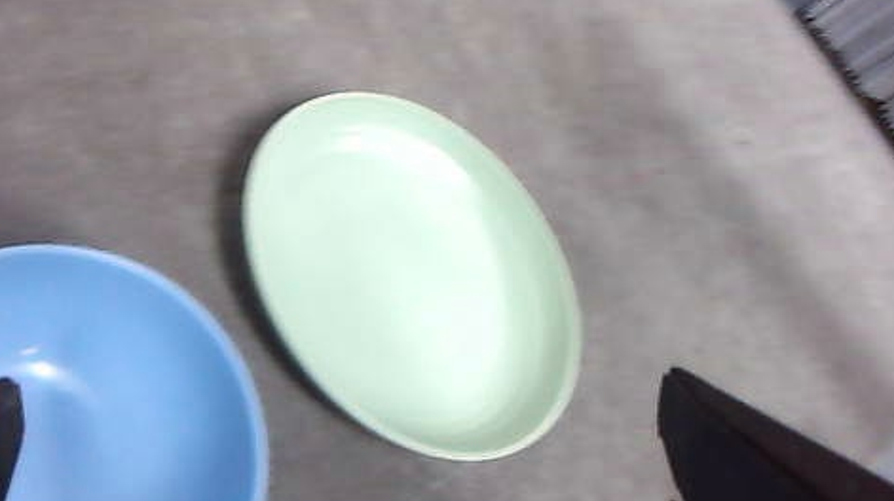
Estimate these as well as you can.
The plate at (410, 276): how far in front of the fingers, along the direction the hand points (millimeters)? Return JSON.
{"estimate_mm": 305}
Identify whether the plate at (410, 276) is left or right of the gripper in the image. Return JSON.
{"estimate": "right"}
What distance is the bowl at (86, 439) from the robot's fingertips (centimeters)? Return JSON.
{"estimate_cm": 23}
